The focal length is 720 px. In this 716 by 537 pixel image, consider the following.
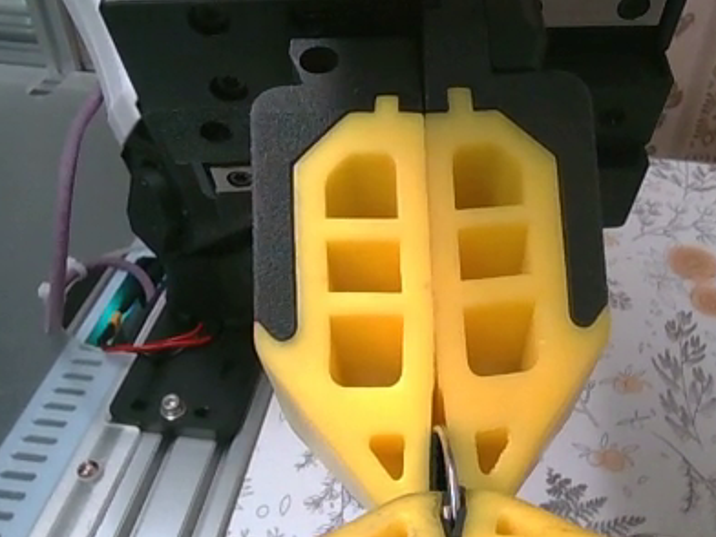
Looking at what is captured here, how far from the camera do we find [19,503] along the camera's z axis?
0.37 metres

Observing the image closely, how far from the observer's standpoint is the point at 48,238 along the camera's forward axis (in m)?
0.53

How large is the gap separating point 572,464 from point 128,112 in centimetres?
29.4

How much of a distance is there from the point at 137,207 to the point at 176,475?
5.53 inches

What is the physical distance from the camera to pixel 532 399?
98 millimetres

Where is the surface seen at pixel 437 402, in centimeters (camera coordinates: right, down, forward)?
(1.1, 1.9, 10.0)

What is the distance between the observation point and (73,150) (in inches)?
14.38

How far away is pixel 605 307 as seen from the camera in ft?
0.33

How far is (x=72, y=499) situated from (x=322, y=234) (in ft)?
1.06

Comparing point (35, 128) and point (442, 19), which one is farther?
point (35, 128)

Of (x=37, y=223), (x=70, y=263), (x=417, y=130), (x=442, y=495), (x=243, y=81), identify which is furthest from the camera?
(x=37, y=223)

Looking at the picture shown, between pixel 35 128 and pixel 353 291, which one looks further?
pixel 35 128

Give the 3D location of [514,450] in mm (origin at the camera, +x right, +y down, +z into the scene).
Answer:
(22, 25, 97)

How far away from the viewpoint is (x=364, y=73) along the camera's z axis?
11.5 cm

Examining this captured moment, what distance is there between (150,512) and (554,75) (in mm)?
327

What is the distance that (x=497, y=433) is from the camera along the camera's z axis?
0.321 feet

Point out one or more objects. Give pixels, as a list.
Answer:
- keyring (448, 472)

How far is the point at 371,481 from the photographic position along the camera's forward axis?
0.319ft
